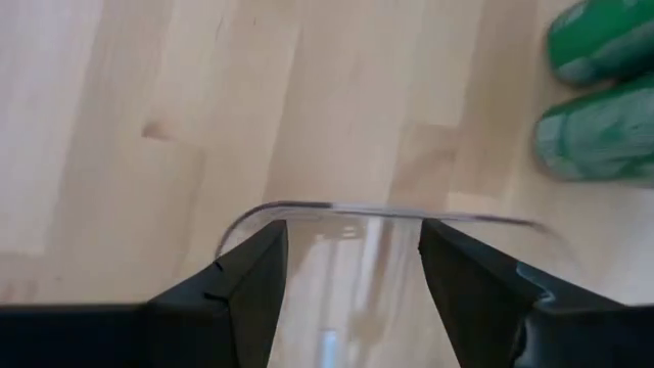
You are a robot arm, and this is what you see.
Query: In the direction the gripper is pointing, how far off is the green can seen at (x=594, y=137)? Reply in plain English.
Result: The remaining forward travel before the fingers are even with the green can seen at (x=594, y=137) is 11.9 centimeters.
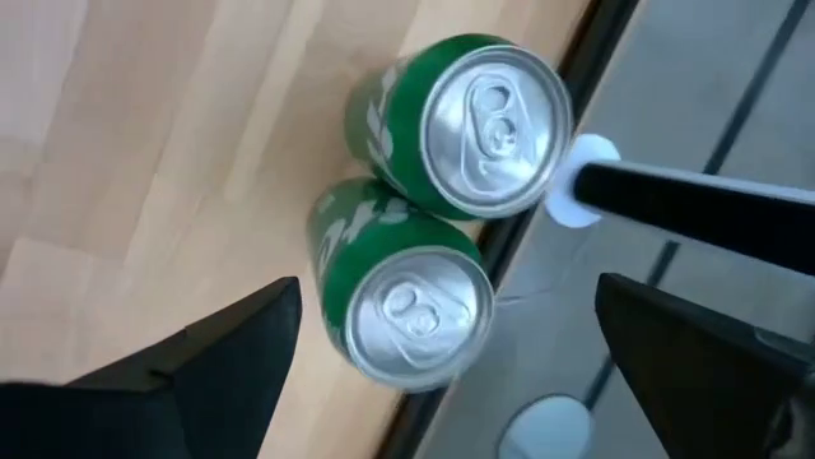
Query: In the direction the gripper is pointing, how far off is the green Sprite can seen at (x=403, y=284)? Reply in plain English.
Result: The remaining forward travel before the fingers are even with the green Sprite can seen at (x=403, y=284) is 2.4 centimeters.
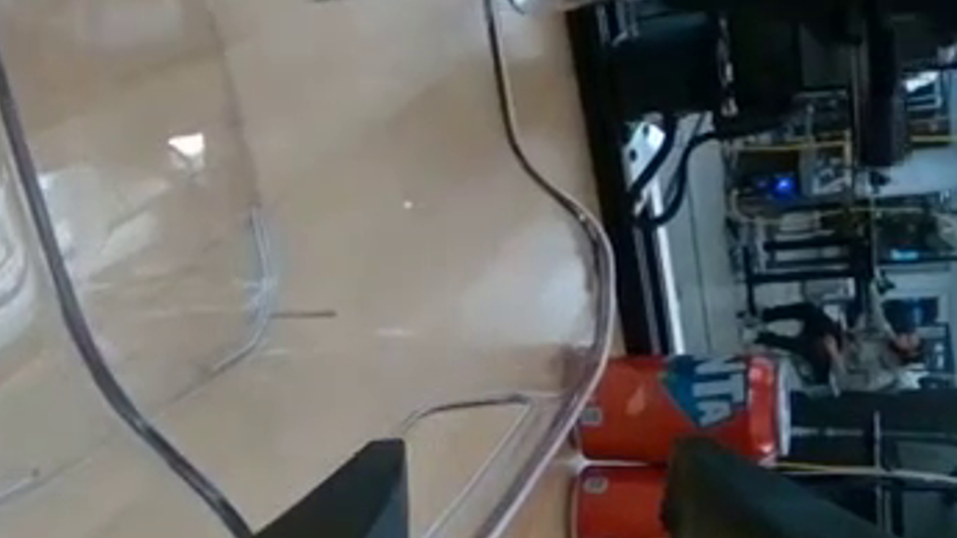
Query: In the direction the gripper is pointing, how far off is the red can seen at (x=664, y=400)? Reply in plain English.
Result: The remaining forward travel before the fingers are even with the red can seen at (x=664, y=400) is 37.5 centimeters.
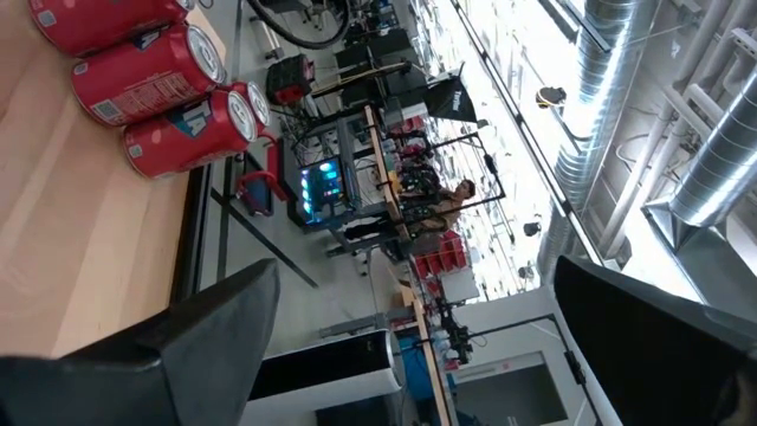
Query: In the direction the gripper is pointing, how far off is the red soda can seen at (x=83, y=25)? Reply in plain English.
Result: The remaining forward travel before the fingers are even with the red soda can seen at (x=83, y=25) is 27.5 centimeters.
